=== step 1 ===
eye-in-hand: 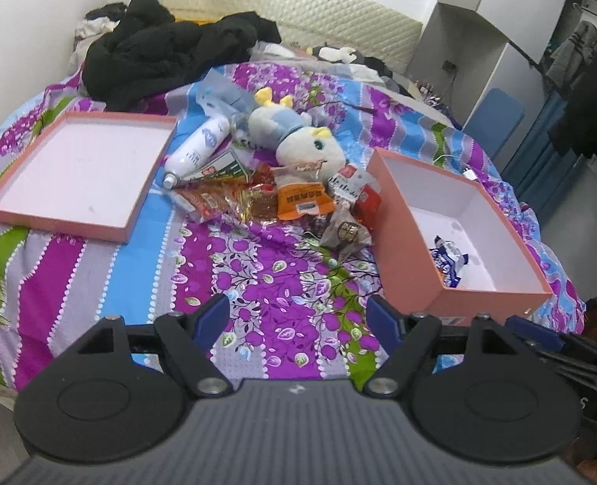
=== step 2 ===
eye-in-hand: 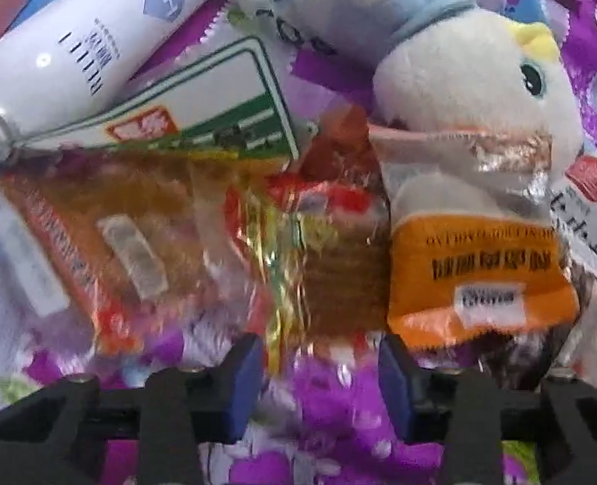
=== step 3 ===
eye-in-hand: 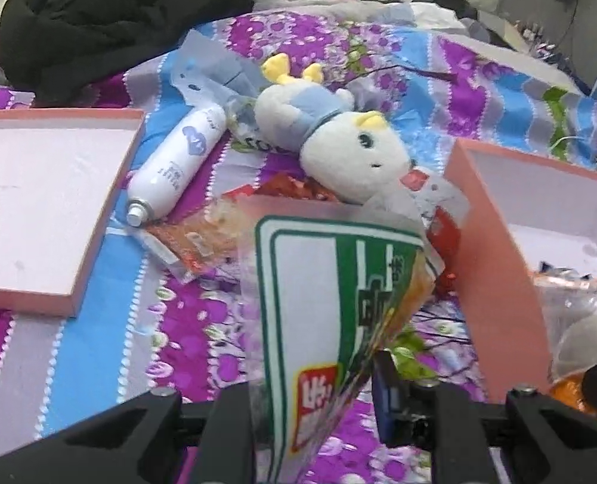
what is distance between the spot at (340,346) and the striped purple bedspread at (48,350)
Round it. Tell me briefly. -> My estimate is 34 cm.
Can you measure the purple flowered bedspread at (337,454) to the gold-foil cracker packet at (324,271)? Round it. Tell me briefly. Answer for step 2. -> 8 cm or so.
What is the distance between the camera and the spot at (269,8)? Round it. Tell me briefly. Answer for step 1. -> The camera is 142 cm from the spot at (269,8).
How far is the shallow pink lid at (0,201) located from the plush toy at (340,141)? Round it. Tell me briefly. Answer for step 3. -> The distance is about 43 cm.
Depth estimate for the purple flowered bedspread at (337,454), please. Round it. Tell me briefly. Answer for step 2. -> 18 cm, roughly.
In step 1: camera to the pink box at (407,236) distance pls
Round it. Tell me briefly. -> 39 cm, roughly.
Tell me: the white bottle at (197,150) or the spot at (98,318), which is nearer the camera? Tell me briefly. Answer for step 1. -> The spot at (98,318) sits closer.
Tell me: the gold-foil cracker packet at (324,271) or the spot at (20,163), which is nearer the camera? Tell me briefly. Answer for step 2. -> It's the spot at (20,163).
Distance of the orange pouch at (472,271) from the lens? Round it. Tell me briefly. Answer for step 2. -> 23 cm.
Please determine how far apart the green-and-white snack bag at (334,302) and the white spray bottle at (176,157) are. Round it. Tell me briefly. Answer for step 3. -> ~44 cm
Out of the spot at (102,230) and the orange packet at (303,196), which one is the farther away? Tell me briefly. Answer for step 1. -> The farther one is the orange packet at (303,196).
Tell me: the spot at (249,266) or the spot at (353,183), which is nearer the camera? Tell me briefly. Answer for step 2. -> Looks like the spot at (249,266).
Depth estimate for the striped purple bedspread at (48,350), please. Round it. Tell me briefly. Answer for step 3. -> Looks like 34 cm.
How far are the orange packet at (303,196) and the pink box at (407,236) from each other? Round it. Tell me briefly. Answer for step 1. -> Somewhere around 19 cm.
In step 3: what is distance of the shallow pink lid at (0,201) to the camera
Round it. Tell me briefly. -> 46 cm, roughly.
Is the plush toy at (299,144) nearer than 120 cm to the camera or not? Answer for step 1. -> yes
